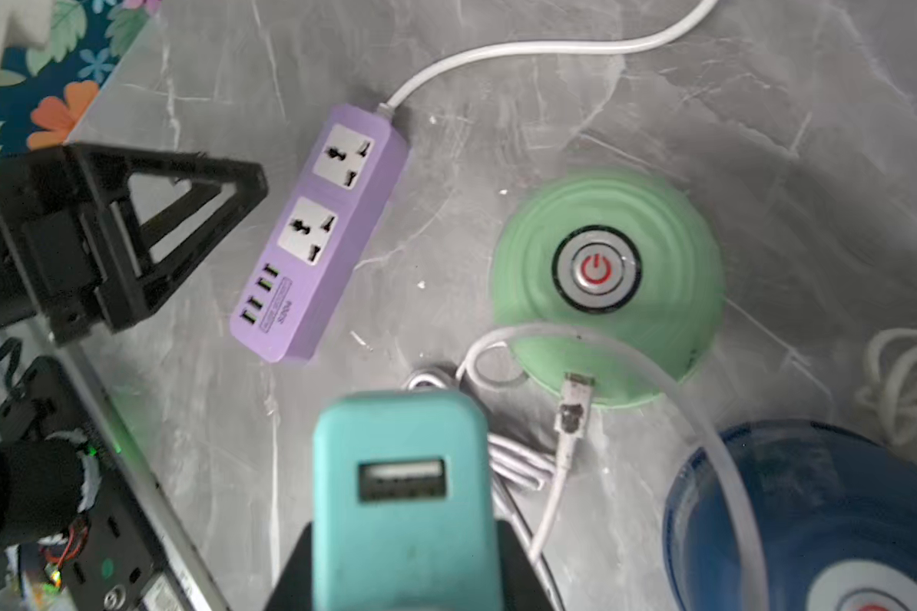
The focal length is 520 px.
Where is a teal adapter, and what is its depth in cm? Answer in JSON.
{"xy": [403, 506], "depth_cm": 7.1}
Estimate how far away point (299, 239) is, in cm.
33.0
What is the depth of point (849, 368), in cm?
23.5
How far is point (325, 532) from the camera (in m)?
0.070
